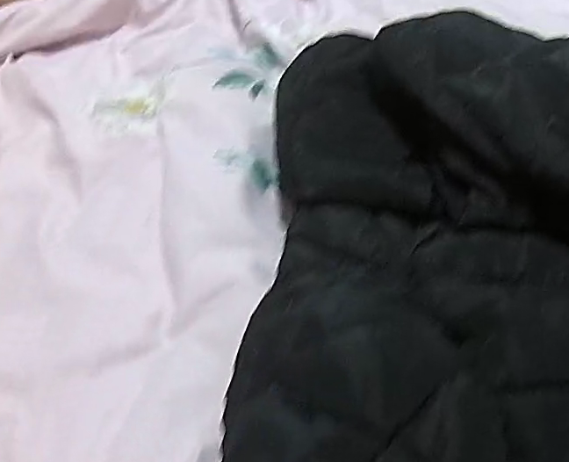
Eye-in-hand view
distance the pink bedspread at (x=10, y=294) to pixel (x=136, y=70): 0.269 meters
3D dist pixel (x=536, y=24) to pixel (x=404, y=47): 0.266 meters
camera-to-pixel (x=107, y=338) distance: 0.292 meters
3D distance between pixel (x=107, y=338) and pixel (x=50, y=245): 0.105 meters
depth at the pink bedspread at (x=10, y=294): 0.334 meters
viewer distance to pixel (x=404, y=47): 0.341 meters
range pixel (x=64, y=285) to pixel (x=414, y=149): 0.240 meters
